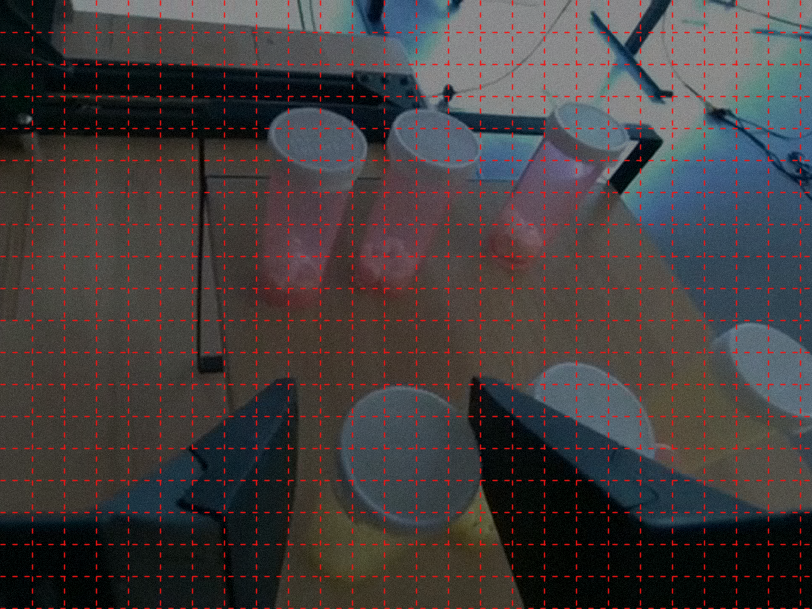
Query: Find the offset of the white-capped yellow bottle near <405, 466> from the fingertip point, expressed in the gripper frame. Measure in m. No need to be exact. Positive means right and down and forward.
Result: (0.00, 0.00, -0.02)
